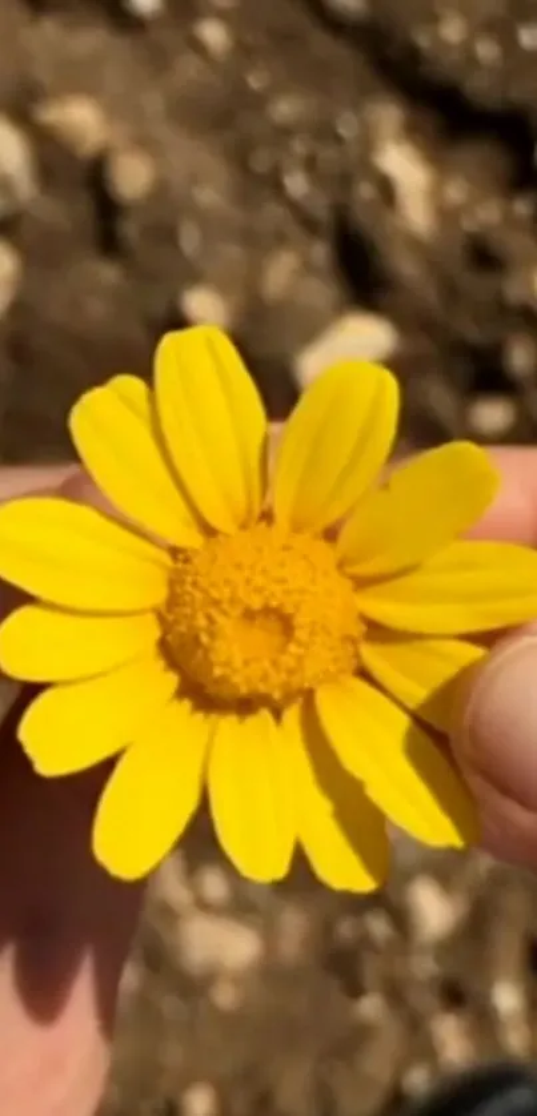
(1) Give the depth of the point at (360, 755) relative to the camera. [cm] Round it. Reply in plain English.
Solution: The point at (360, 755) has a depth from the camera of 22 centimetres.
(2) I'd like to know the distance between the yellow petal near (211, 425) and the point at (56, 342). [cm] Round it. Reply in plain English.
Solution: Measured in 3D, the distance from the yellow petal near (211, 425) to the point at (56, 342) is 9 centimetres.
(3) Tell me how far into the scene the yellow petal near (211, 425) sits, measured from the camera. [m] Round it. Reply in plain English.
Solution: The yellow petal near (211, 425) is at a depth of 0.22 metres.
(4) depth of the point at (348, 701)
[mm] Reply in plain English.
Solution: Seen from the camera, the point at (348, 701) lies at a depth of 223 millimetres.
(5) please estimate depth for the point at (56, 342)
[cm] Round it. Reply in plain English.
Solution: The camera sees the point at (56, 342) at a depth of 31 centimetres.
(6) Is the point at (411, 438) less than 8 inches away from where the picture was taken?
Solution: No.
